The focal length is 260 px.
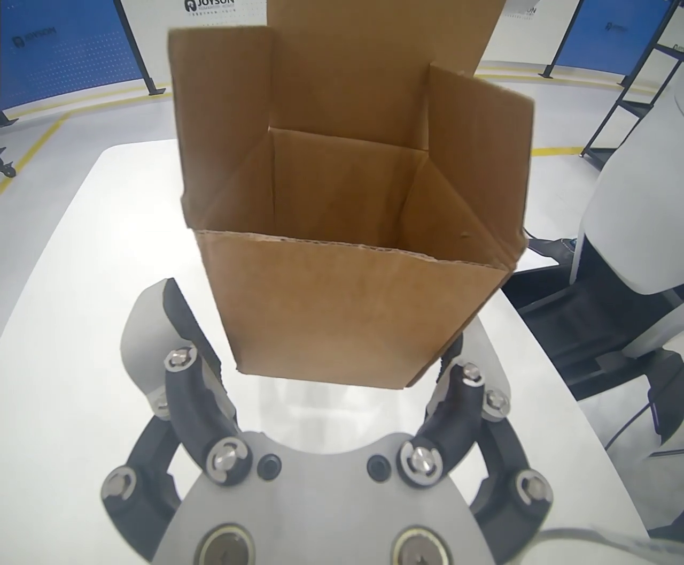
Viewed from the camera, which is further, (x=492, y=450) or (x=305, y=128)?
(x=305, y=128)

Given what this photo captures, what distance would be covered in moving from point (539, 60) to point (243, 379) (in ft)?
14.95

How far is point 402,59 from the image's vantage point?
97 mm

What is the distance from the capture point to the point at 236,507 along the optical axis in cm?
5.0

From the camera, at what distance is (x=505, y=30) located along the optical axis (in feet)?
8.16

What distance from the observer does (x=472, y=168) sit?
0.08m

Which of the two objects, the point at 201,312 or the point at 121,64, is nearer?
the point at 201,312

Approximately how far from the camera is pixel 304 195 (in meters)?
0.14

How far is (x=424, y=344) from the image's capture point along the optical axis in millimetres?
90

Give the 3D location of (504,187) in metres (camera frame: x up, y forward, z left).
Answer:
(0.027, 0.066, -0.047)

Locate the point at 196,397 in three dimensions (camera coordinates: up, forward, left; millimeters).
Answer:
(-31, 70, 36)

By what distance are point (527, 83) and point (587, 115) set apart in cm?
80.0

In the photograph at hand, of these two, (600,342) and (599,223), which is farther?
(600,342)

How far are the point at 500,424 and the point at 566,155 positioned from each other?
2580 mm

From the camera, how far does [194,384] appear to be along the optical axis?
73 mm

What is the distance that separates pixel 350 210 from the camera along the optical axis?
143mm

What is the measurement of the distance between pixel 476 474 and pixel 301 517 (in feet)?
0.76
